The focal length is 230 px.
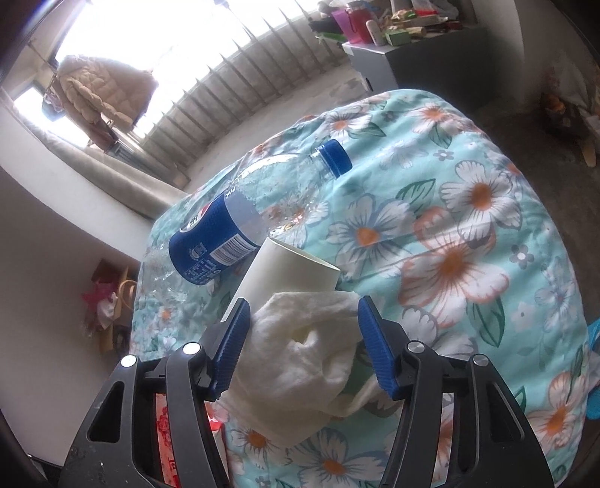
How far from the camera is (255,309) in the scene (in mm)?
131

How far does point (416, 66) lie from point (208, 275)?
2.797 feet

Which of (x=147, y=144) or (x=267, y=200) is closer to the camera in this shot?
(x=267, y=200)

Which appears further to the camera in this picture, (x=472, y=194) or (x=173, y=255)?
(x=173, y=255)

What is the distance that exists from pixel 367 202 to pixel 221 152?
1.863 m

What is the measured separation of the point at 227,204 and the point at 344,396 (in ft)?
0.529

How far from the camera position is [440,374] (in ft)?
0.207

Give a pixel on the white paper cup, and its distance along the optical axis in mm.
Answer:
(289, 270), 137 mm

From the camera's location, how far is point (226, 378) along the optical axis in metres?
0.082

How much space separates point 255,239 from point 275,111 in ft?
5.712

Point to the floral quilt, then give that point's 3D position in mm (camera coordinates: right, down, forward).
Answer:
(469, 210), at (106, -24, 123)

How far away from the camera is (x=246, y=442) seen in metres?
0.141

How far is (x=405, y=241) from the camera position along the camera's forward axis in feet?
0.458

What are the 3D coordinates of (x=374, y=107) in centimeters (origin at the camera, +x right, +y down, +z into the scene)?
(7.4, -15.3, 21.4)

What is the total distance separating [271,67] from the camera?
147.0 cm

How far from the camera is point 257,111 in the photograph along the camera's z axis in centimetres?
174.2

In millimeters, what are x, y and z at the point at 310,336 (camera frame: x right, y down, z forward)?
(2, 50, 122)

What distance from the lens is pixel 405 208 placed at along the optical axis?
0.482 ft

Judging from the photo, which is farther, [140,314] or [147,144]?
[147,144]

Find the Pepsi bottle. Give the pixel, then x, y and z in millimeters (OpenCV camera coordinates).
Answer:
[240,225], at (-51, -16, 172)
